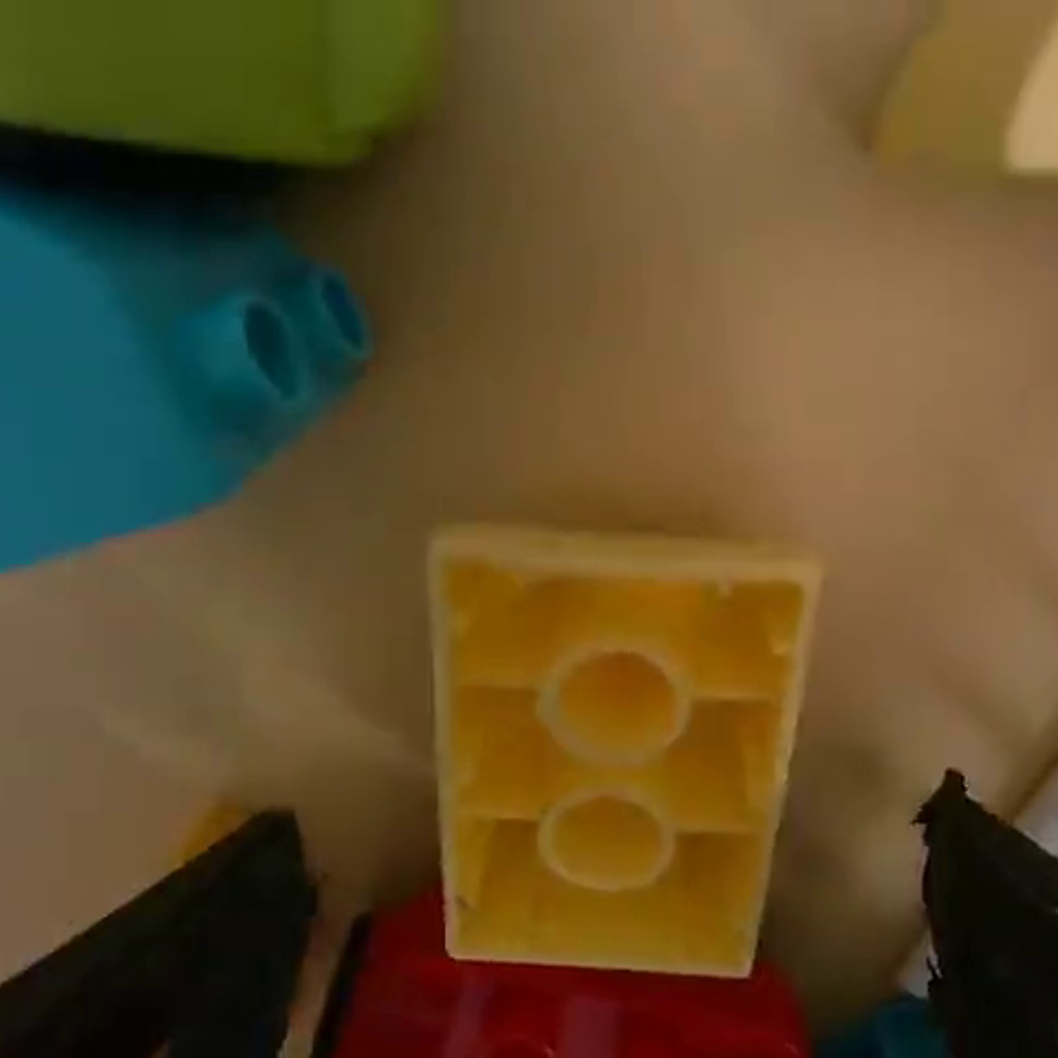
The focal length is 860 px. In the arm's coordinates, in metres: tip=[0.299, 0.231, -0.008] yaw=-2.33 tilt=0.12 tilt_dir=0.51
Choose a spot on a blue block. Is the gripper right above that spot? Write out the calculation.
Blue block: pixel (102, 362)
Going straight down, the gripper lands at: (618, 849)
Error right in the image: about -0.032 m
Error up in the image: about 0.058 m
Image right, in the arm's axes = (cos(yaw), sin(yaw)) = (cos(-2.33), sin(-2.33)) = (-0.688, -0.725)
Image up, in the arm's axes = (-sin(yaw), cos(yaw)) = (0.725, -0.688)
Move = error right * image right + error up * image up = -0.032 * (-0.688, -0.725) + 0.058 * (0.725, -0.688) = (0.064, -0.017) m
Target = tip + move = (0.299, 0.231) + (0.064, -0.017) = (0.363, 0.214) m
Distance to move = sqrt(0.064^2 + (-0.017)^2) = 0.066 m
Lined up (within 0.02 m)? 0.066 >= 0.02, so no
